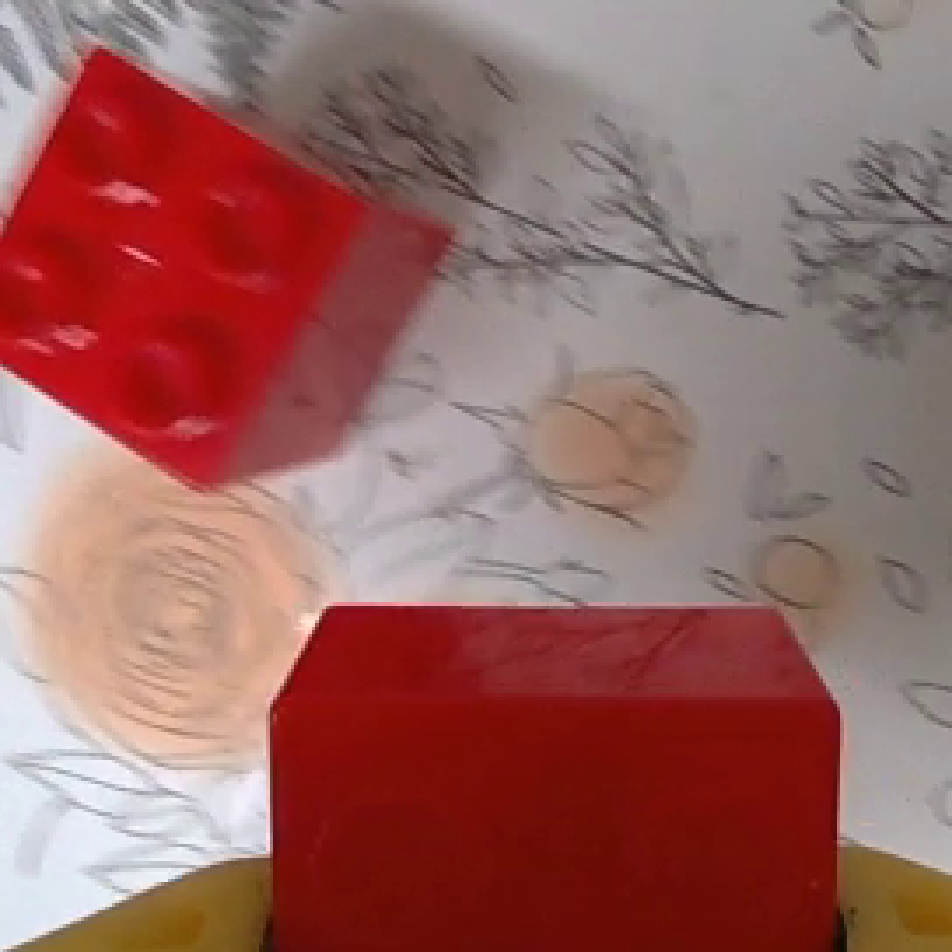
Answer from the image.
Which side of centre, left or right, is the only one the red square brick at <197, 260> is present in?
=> left
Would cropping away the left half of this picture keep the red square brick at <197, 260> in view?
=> no
